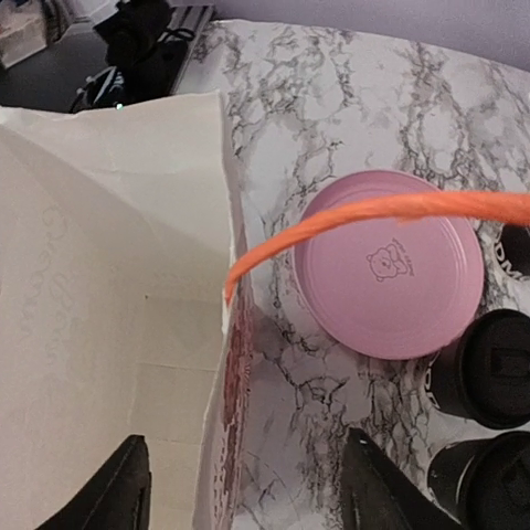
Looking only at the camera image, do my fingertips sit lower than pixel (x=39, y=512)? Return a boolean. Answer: False.
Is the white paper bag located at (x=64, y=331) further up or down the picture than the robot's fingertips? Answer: The white paper bag located at (x=64, y=331) is further up in the picture.
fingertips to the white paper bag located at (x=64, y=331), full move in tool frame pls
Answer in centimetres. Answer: It's 11.0 centimetres left, 4.6 centimetres down and 11.6 centimetres forward in the gripper's frame.
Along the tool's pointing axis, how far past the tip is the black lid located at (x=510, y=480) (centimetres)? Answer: I'd say 3.8 centimetres.
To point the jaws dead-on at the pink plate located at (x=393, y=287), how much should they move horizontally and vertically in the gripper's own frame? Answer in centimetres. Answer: In the end effector's frame, pointing the fingers straight at the pink plate located at (x=393, y=287) calls for a shift of 15.1 centimetres right and 9.1 centimetres down.
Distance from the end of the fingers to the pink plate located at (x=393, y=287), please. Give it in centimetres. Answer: Around 30.4 centimetres, I'd say.
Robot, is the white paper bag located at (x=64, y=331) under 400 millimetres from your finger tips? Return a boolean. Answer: true
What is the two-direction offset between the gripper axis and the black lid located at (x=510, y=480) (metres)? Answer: In the gripper frame, pointing the fingers straight at the black lid located at (x=510, y=480) calls for a shift of 0.182 metres right and 0.126 metres down.
